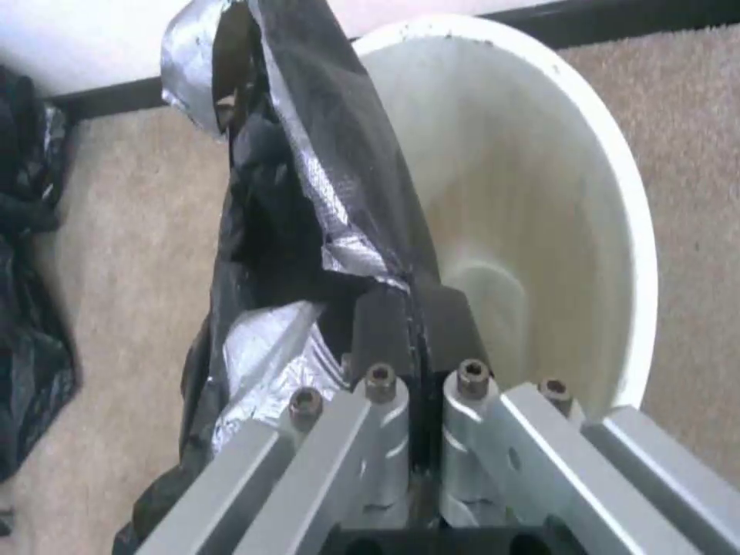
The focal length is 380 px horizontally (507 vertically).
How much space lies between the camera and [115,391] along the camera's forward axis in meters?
0.606

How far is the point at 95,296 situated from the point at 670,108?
899 mm

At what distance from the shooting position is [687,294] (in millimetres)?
414

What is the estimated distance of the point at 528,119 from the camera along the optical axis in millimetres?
255

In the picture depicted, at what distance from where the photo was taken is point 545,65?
0.716 feet

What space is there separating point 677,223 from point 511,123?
0.301 meters

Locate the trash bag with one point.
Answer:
(309,200)

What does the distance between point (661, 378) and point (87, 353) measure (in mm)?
842

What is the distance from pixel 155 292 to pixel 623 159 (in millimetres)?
655

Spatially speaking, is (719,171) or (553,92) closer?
(553,92)

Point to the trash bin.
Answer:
[555,193]

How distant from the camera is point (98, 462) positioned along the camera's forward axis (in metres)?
0.595

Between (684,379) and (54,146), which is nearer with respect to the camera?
(684,379)

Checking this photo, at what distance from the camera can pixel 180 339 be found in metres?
0.589

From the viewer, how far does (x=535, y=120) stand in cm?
25.0

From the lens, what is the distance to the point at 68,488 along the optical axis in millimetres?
603

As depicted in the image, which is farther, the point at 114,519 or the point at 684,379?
the point at 114,519

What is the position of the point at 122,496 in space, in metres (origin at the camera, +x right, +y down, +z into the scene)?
(-0.387, 0.256, 0.573)

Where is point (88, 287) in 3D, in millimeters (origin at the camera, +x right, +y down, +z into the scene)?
(-510, 14, 664)
